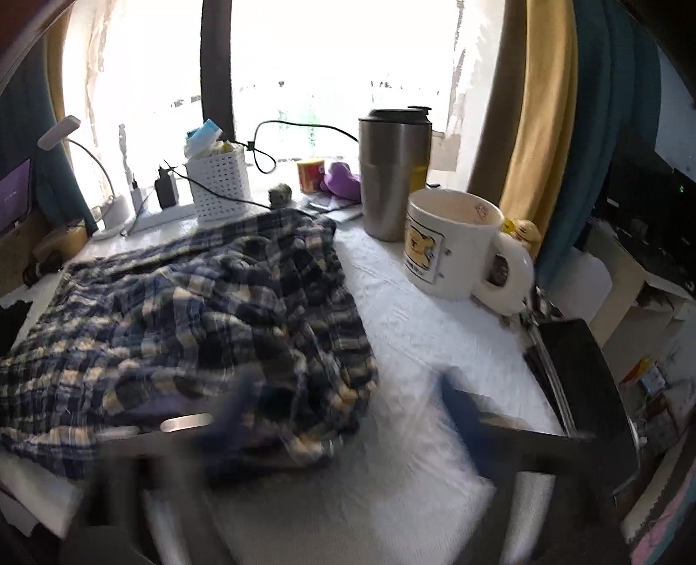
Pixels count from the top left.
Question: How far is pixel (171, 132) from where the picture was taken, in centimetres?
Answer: 144.9 centimetres

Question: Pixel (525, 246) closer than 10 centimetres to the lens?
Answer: no

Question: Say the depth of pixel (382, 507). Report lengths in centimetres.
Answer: 11.5 centimetres

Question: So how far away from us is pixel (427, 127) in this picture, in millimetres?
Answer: 243 millimetres

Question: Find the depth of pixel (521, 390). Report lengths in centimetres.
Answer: 16.6 centimetres

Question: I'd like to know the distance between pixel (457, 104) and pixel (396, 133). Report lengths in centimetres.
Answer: 196.5 centimetres

